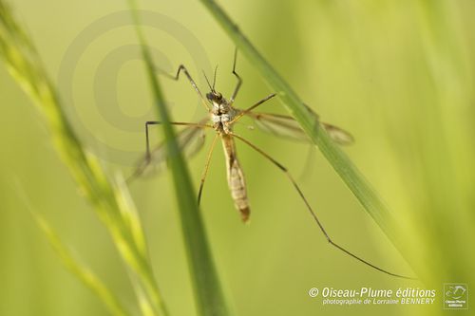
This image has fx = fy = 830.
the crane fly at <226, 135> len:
2.2 in.
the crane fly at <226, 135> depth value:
5.5 in.
